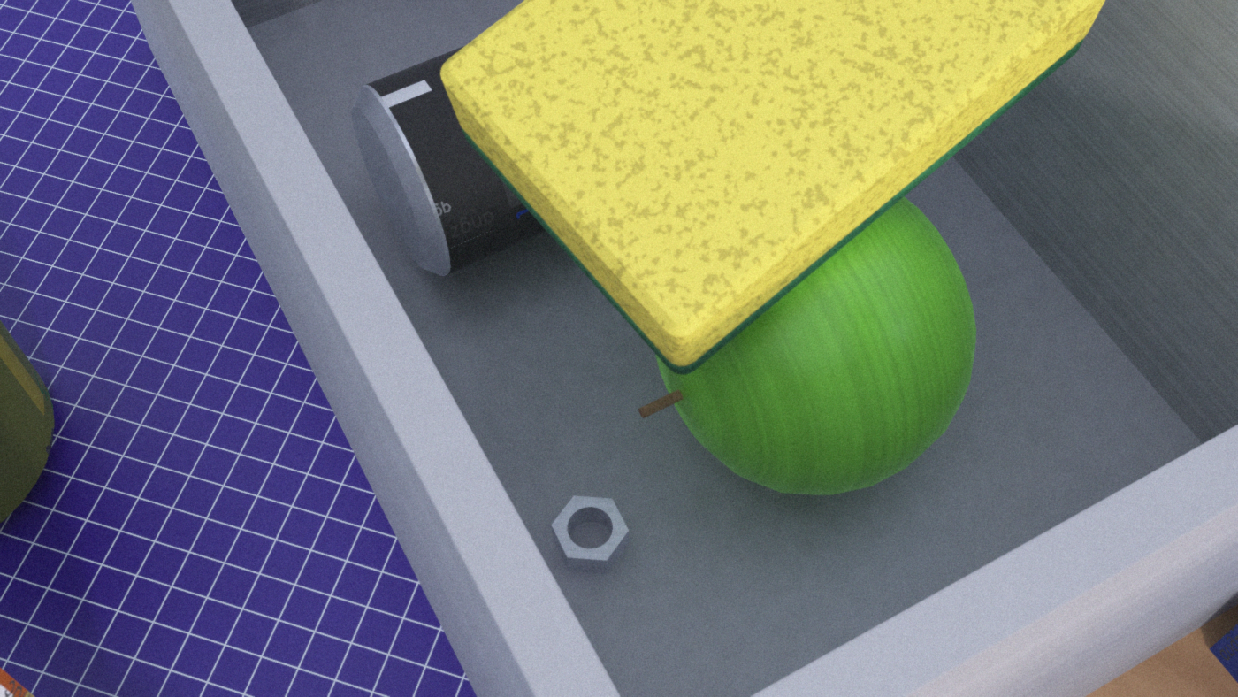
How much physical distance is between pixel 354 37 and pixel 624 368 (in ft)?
0.473

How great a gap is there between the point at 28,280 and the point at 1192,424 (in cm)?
31.2

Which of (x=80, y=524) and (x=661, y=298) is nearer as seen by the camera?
(x=661, y=298)

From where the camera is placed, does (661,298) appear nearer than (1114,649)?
Yes

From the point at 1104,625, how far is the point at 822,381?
0.074 meters

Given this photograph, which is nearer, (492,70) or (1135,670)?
(492,70)

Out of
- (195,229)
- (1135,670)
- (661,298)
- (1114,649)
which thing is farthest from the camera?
(195,229)

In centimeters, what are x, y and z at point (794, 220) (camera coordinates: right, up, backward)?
(3.3, 2.4, -25.4)

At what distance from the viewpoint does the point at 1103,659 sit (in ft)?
0.909

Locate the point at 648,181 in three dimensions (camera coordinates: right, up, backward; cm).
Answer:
(0.6, 3.1, -25.7)

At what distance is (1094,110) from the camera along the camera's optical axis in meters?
0.329

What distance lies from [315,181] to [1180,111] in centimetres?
19.0

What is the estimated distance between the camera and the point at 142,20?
38.9 cm

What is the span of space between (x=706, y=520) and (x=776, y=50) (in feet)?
0.403

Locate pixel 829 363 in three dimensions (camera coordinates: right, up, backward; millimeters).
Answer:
(43, -3, -281)

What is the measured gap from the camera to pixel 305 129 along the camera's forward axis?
15.73 inches

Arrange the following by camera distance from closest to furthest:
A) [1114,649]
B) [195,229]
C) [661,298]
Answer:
[661,298]
[1114,649]
[195,229]

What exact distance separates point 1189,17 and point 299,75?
0.249m

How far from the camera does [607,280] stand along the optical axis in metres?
0.267

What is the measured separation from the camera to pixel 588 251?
262 mm

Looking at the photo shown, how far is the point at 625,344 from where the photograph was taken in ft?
1.185

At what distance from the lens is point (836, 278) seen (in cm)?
28.2

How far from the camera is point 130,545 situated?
334 mm
